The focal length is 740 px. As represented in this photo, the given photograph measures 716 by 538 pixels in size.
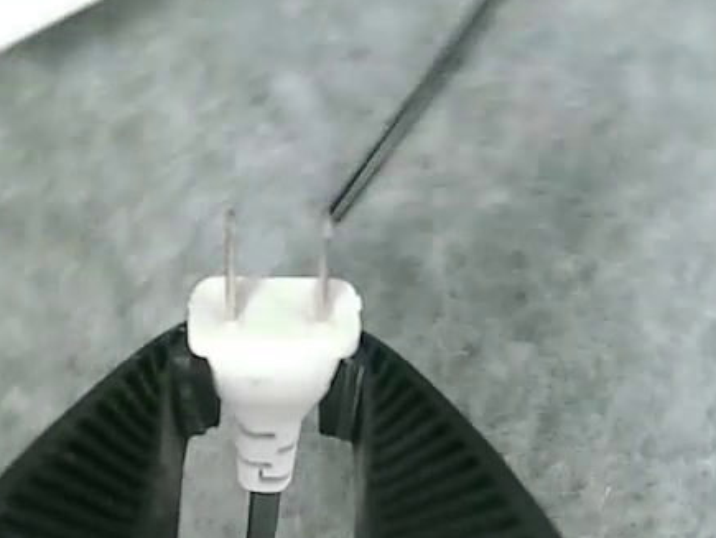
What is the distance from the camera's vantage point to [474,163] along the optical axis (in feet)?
0.561

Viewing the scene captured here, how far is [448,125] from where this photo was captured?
0.545 feet

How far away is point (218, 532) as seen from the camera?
18.7cm

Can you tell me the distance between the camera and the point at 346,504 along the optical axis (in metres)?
0.195

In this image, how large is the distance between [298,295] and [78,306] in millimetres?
68

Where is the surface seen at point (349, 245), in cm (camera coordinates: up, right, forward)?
(0.5, -0.2, 17.0)

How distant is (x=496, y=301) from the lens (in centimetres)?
18.6

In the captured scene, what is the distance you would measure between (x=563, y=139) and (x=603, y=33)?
25 mm

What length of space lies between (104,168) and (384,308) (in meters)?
0.072

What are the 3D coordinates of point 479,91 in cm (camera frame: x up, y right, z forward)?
(4.0, 2.7, 16.5)

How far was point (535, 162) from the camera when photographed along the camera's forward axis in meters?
0.175

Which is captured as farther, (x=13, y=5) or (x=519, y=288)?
(x=519, y=288)

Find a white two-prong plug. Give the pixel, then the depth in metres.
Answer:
[272, 329], 0.110 metres

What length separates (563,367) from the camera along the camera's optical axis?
0.651 ft

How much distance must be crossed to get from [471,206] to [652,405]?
3.27 inches

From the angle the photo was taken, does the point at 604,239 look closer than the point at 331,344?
No

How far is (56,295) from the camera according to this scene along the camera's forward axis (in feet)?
0.511

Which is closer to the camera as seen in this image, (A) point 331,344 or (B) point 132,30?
(A) point 331,344
